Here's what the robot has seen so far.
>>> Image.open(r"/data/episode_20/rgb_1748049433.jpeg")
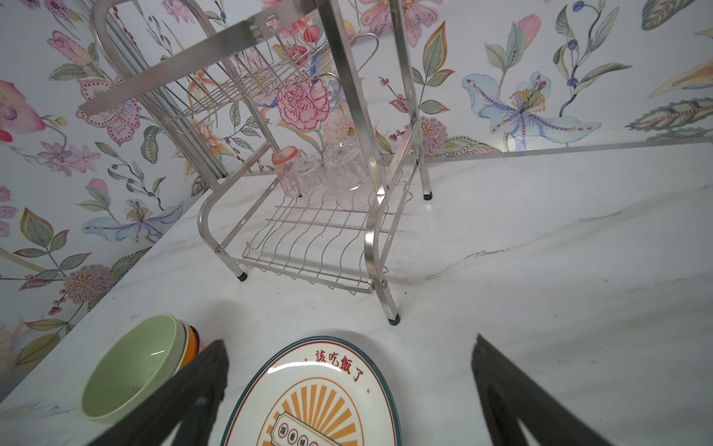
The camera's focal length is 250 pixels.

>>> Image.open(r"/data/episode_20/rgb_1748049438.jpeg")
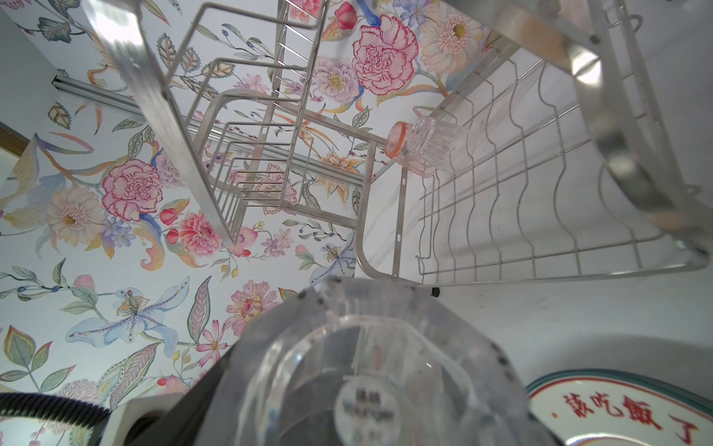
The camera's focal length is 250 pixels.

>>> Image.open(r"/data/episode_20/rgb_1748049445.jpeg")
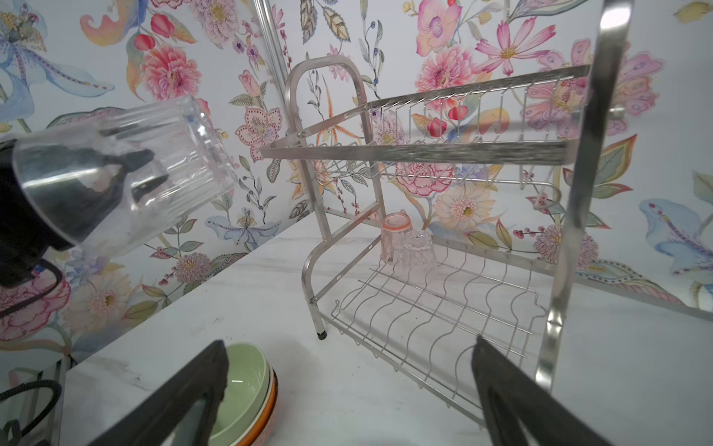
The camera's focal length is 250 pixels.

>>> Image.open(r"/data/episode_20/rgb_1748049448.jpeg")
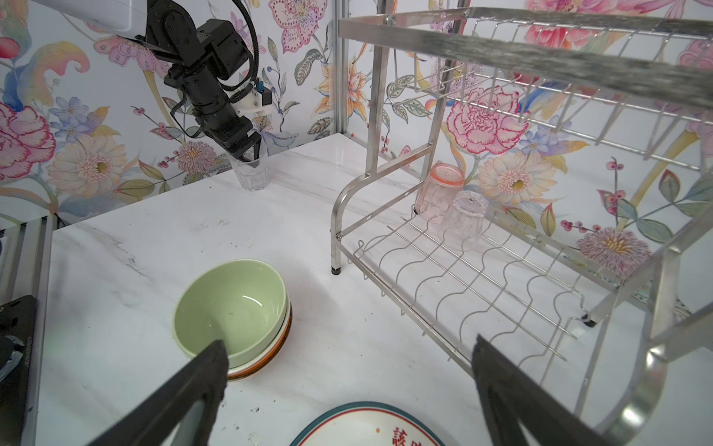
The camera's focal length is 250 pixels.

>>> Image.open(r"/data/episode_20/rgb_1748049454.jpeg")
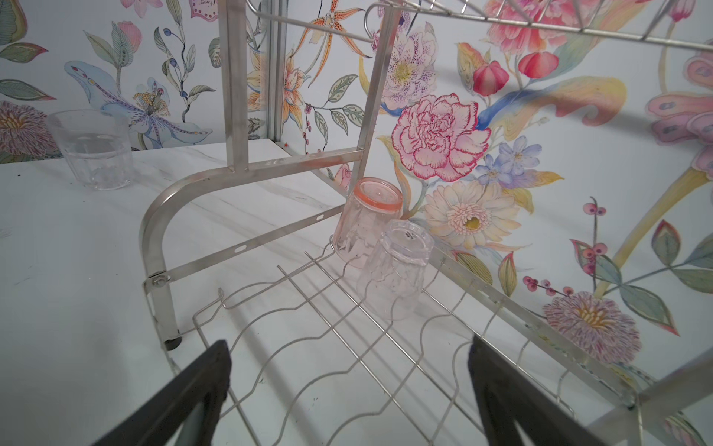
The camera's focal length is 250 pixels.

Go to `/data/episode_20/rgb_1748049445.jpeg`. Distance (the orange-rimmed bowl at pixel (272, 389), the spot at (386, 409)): 0.15 meters.
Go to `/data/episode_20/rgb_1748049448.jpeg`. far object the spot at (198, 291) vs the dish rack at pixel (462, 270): The dish rack at pixel (462, 270).
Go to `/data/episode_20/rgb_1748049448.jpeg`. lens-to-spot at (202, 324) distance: 0.29 meters.
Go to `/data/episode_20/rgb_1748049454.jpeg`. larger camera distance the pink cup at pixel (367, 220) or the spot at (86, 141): The spot at (86, 141).
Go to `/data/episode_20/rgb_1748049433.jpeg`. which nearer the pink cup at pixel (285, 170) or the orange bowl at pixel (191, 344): The orange bowl.
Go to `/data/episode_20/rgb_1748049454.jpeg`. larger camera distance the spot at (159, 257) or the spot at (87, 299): The spot at (87, 299).
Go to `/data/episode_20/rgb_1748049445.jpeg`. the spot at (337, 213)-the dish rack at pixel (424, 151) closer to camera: The dish rack at pixel (424, 151).
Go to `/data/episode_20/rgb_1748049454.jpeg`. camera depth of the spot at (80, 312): 0.24 meters.
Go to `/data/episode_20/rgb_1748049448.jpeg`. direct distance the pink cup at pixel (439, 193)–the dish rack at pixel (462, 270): 0.13 meters.
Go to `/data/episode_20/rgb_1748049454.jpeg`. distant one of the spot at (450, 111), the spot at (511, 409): The spot at (450, 111).
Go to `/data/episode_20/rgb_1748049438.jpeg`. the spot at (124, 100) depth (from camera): 0.73 meters.
